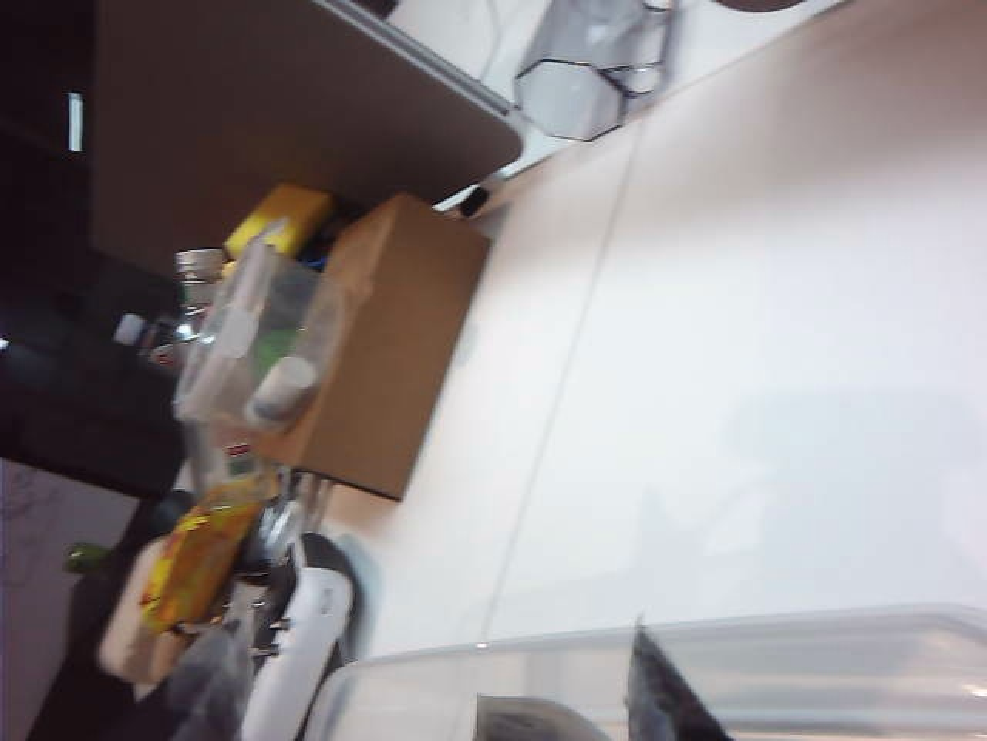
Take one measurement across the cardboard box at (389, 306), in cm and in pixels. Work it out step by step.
True size ≈ 23.5 cm
Edge pixels: (328, 476), (427, 204)
Apparent size = √((427 − 328)² + (476 − 204)²) = 289 px
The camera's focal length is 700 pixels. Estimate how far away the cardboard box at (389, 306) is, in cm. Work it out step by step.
Distance = focal length × true size / apparent size = 700 × 23.5 / 289 = 56.9 cm
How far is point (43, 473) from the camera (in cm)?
252.4
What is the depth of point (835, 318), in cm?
29.1
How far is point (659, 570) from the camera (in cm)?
31.7
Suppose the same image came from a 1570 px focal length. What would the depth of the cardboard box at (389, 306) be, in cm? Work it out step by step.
Distance = focal length × true size / apparent size = 1570 × 23.5 / 289 = 127.7 cm
